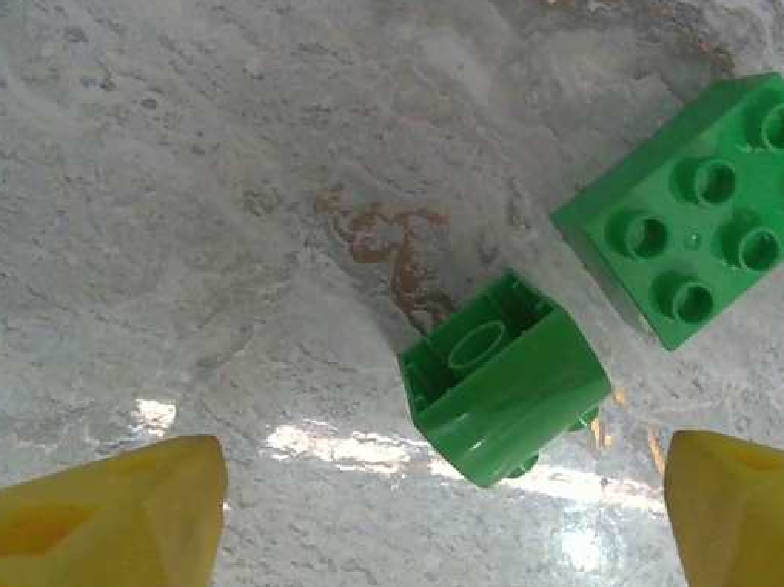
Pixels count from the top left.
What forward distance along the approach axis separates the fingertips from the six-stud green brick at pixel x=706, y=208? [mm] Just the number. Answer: 37
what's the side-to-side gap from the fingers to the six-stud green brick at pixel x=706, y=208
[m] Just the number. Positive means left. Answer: -0.05
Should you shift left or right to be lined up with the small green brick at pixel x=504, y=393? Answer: right
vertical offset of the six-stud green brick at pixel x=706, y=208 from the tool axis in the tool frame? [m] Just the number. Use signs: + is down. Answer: -0.03
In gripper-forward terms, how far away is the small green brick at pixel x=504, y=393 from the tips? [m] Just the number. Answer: 0.01
